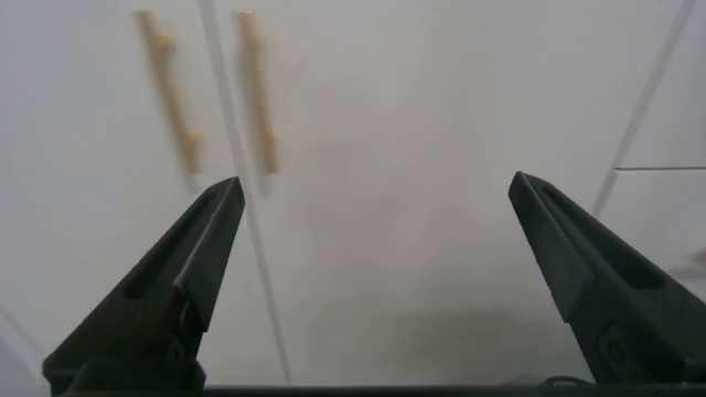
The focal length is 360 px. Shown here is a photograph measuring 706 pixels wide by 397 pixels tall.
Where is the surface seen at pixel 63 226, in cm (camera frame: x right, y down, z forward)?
(-31.1, 2.7, 38.7)

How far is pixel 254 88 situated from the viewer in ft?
0.98

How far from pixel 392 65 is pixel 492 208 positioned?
186 millimetres

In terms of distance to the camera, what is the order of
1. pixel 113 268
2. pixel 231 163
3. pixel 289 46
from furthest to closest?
1. pixel 113 268
2. pixel 231 163
3. pixel 289 46

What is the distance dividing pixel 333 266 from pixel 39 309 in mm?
393

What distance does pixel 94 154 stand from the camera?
337 millimetres

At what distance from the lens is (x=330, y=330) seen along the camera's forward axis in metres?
0.50

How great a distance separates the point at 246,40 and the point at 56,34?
0.483 feet

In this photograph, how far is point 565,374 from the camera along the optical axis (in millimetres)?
579

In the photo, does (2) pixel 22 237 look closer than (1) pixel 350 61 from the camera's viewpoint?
No

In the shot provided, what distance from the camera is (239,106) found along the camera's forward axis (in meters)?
0.31

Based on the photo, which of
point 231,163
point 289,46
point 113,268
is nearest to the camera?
point 289,46

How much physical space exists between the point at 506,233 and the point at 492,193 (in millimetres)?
60

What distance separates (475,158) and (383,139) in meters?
0.09

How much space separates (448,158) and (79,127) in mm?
337

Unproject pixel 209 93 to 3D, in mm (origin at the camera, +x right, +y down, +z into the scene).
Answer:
(-120, -93, 305)

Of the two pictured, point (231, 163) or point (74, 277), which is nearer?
point (231, 163)

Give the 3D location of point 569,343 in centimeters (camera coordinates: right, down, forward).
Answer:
(32.8, 21.1, 53.1)

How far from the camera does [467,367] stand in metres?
0.56

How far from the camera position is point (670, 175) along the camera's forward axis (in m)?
0.36

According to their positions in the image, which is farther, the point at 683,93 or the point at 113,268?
the point at 113,268

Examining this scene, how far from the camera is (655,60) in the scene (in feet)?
0.95

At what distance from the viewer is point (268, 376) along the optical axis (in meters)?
0.58
